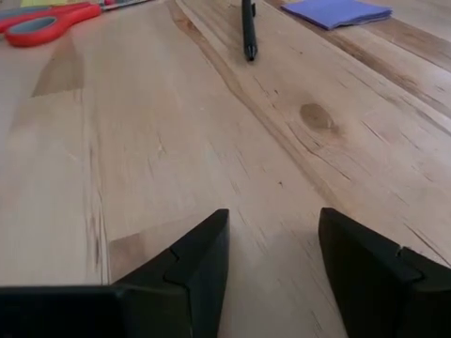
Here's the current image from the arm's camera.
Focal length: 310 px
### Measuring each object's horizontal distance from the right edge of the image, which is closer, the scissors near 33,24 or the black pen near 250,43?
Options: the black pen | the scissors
the black pen

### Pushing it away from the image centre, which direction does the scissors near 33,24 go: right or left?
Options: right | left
left

